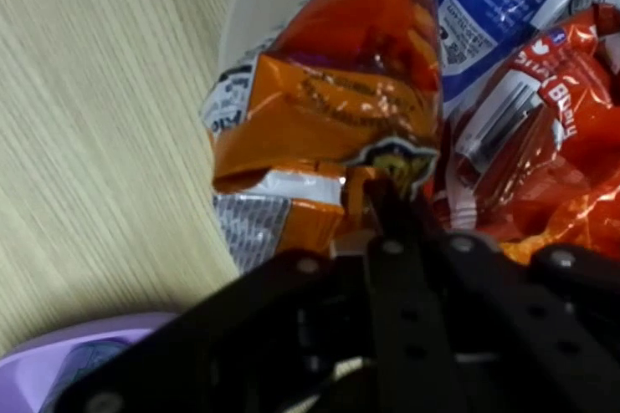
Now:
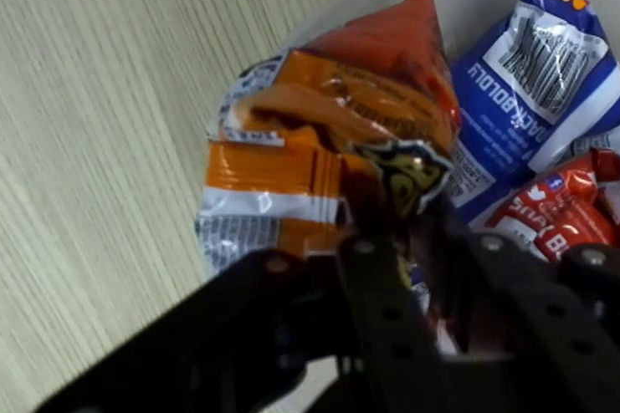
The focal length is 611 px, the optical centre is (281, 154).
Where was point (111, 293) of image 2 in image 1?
[125, 173]
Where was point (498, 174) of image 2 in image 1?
[500, 37]
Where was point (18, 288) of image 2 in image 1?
[37, 171]
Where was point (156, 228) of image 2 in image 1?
[167, 109]
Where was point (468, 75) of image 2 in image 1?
out of view
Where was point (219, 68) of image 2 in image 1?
out of view
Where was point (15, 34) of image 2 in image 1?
out of view
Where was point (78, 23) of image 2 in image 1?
out of view
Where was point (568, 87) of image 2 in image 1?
out of view
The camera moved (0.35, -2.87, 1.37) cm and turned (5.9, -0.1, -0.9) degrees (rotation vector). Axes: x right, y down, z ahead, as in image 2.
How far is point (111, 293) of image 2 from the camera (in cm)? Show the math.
Match in image 1: (125, 173)
Lens distortion: small
Without the rotation = (125, 173) rotated by (-5.9, 0.1, 0.9) degrees = (124, 234)
Shift in y = 234 - 293 = -59 px
Pixels from centre = 234 - 154 = 80 px
Depth = (focal length * move down - pixels from centre * move ahead) / shift = (611 * (-2.87) - 80 * 1.37) / (-59) = (-1753.57 - 109.6) / (-59) = -1863.17 / (-59) = 31.6 cm
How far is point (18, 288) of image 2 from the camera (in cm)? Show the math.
Match in image 1: (37, 171)
Lens distortion: small
Without the rotation = (37, 171) rotated by (-5.9, 0.1, 0.9) degrees = (36, 230)
Shift in y = 230 - 288 = -58 px
Pixels from centre = 230 - 154 = 76 px
Depth = (focal length * move down - pixels from centre * move ahead) / shift = (611 * (-2.87) - 76 * 1.37) / (-58) = (-1753.57 - 104.12) / (-58) = -1857.69 / (-58) = 32.0 cm
